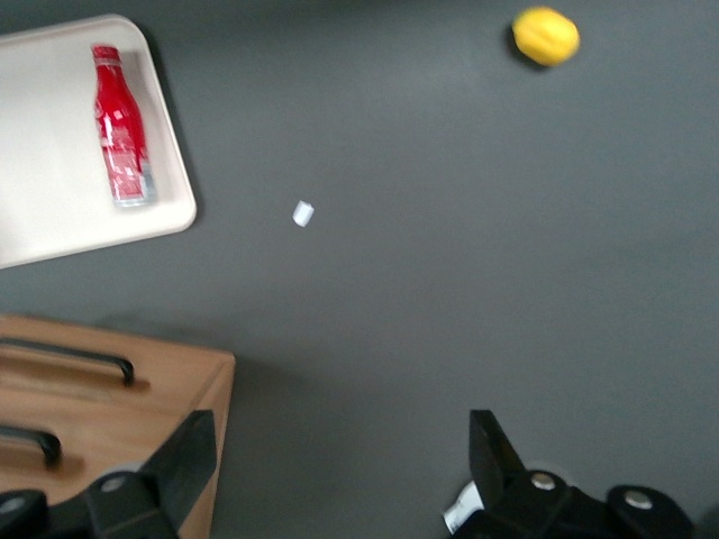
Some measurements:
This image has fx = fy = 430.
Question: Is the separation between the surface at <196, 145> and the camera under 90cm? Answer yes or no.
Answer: yes

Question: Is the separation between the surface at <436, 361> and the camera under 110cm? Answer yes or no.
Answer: yes

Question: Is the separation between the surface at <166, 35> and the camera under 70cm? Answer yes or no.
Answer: yes

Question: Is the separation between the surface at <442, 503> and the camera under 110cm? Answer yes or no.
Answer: yes

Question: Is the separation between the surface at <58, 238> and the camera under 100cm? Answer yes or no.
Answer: yes

